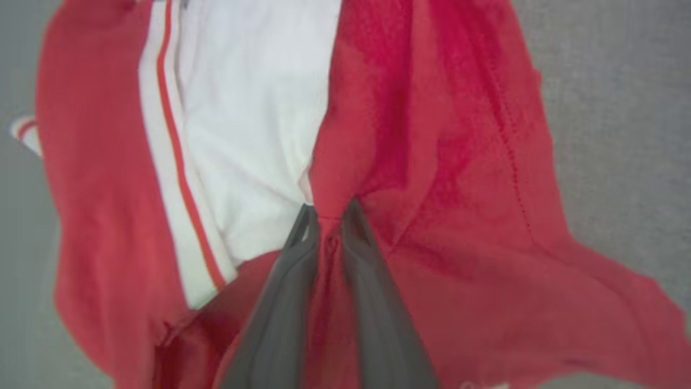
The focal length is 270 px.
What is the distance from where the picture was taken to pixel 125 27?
141 millimetres

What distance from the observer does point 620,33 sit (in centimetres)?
12.4

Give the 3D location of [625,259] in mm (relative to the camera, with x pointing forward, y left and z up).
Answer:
(112, -127, -33)

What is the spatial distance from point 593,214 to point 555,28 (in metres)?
0.094

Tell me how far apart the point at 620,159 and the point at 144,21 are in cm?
25.6

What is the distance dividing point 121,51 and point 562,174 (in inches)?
9.21

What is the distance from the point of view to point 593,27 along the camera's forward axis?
12.6 cm

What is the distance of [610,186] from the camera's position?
116 millimetres

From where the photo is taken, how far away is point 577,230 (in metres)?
0.116

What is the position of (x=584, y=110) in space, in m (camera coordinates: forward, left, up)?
(0.121, -0.115, 0.036)

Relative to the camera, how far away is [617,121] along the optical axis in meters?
0.119

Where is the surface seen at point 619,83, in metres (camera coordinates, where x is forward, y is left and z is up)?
(0.121, -0.135, 0.050)

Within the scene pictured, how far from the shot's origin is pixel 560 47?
12.6 centimetres

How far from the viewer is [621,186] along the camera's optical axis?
0.115m

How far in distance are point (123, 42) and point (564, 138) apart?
233 mm

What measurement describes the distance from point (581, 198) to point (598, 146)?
2.6 cm

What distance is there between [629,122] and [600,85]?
0.022m

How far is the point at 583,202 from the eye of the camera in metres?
0.117
